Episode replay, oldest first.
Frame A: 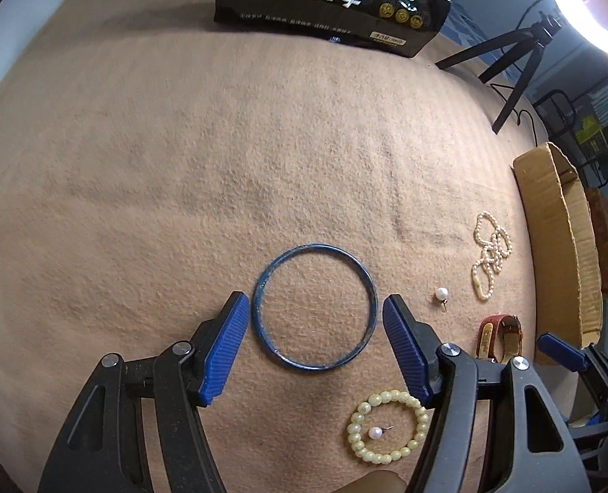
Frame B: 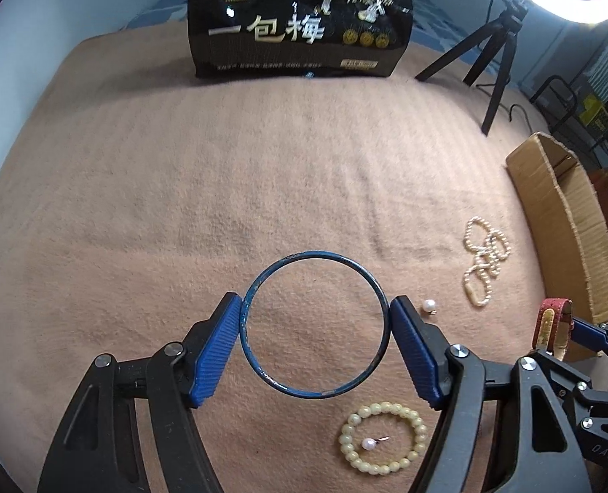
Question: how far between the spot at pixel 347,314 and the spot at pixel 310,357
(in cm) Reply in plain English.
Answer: It comes to 3.6 cm.

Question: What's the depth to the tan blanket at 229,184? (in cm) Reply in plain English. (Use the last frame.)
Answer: Roughly 17.7 cm.

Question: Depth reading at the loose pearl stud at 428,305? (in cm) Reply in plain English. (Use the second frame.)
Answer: About 16.0 cm from the camera.

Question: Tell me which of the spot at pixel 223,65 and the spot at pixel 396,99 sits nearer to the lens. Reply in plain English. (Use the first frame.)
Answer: The spot at pixel 223,65, I think.

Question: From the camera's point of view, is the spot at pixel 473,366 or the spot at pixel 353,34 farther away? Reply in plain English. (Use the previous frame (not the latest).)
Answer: The spot at pixel 353,34 lies farther out.

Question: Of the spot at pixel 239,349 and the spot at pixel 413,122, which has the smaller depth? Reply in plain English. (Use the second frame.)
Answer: The spot at pixel 239,349, I think.

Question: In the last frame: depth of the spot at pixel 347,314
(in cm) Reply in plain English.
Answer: The spot at pixel 347,314 sits about 15.8 cm away.

